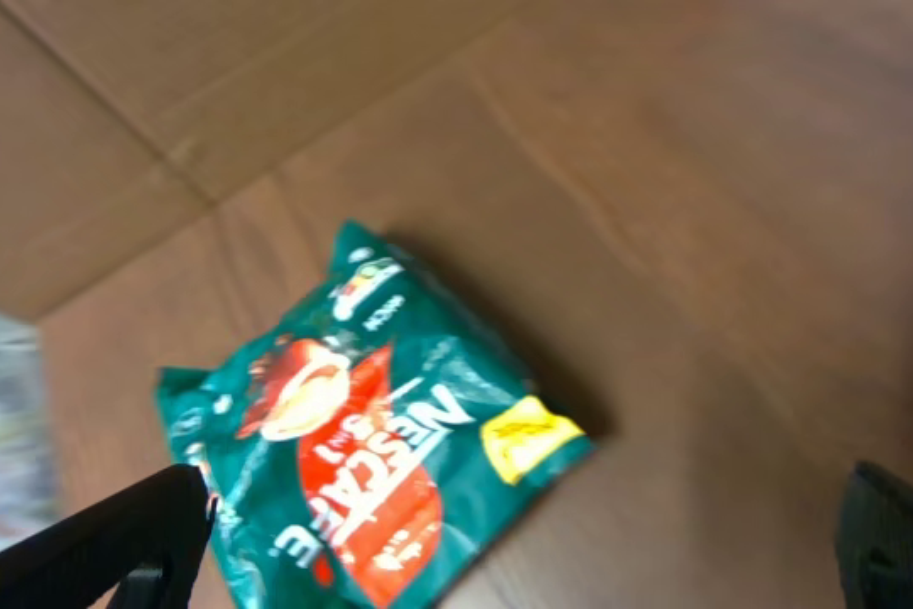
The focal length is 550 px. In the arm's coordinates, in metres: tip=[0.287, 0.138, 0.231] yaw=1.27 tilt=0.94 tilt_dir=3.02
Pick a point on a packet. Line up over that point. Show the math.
Packet: at (372, 437)
Going straight down, the gripper lands at: (571, 553)
Error right in the image ≈ -0.098 m
Error up in the image ≈ 0.056 m
Image right, in the arm's axes = (cos(yaw), sin(yaw)) = (cos(1.27), sin(1.27)) = (0.296, 0.955)
Image up, in the arm's axes = (-sin(yaw), cos(yaw)) = (-0.955, 0.296)
Move = error right · image right + error up · image up = -0.098 · (0.296, 0.955) + 0.056 · (-0.955, 0.296) = (-0.082, -0.077) m
Goal = tip + move = (0.287, 0.138) + (-0.082, -0.077) = (0.205, 0.061) m
Distance to move = √((-0.082)² + (-0.077)²) = 0.112 m
Lined up to begin with (within 0.02 m)? 0.112 ≥ 0.02, so no
